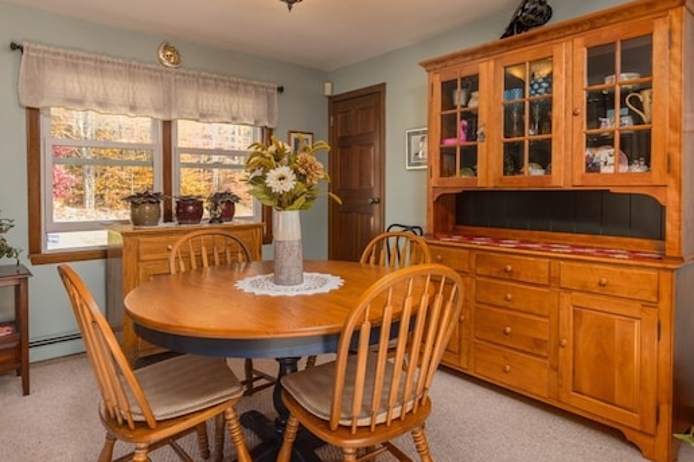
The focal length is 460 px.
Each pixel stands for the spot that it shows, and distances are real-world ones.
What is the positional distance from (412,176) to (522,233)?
1117mm

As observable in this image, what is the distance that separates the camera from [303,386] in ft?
5.35

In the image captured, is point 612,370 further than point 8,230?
No

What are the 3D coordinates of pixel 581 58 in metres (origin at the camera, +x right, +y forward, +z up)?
(1.23, 2.34, 0.91)

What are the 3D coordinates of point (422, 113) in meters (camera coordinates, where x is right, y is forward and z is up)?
(0.62, 3.69, 0.97)

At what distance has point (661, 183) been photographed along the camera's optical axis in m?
2.11

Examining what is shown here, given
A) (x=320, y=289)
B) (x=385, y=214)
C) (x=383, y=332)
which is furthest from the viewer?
(x=385, y=214)

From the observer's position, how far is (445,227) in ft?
10.8

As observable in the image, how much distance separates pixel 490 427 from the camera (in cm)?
236

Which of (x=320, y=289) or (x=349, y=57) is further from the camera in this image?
(x=349, y=57)

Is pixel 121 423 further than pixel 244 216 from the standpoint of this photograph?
No

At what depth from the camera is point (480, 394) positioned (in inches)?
108

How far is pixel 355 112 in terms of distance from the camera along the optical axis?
170 inches

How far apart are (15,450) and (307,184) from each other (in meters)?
1.83

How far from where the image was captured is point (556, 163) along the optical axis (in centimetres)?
248

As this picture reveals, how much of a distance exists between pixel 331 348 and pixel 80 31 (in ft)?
10.4

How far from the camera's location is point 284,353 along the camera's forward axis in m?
1.41

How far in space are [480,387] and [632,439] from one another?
853mm

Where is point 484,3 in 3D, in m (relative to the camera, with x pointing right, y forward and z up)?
(0.90, 2.92, 1.50)

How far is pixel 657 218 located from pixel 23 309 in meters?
3.62

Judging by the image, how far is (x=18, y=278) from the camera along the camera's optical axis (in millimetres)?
2713

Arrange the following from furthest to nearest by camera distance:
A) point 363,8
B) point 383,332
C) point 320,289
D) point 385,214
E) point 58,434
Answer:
1. point 385,214
2. point 363,8
3. point 58,434
4. point 320,289
5. point 383,332

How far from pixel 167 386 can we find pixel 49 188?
2339 millimetres
